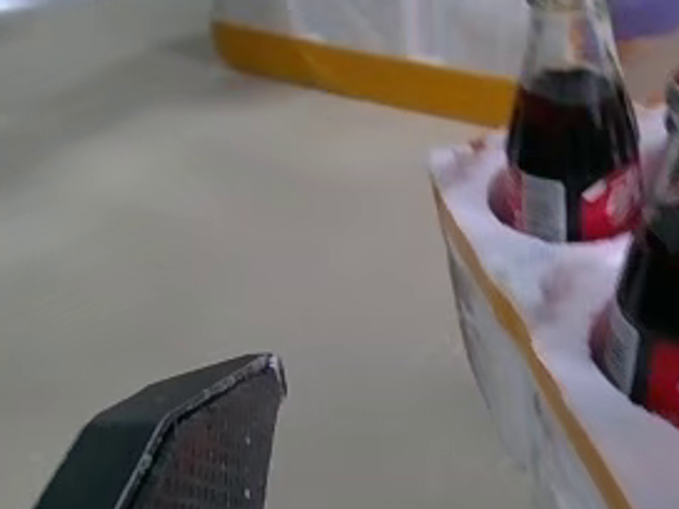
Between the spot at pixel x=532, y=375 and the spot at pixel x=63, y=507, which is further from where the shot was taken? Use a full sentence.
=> Out of the spot at pixel x=63, y=507 and the spot at pixel x=532, y=375, the one further from the camera is the spot at pixel x=532, y=375.
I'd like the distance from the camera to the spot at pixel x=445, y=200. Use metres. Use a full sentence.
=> The scene depth at the spot at pixel x=445, y=200 is 0.36 m.
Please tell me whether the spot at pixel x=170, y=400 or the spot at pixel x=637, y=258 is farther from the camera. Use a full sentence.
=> Of the spot at pixel x=170, y=400 and the spot at pixel x=637, y=258, the one sitting further away is the spot at pixel x=637, y=258.
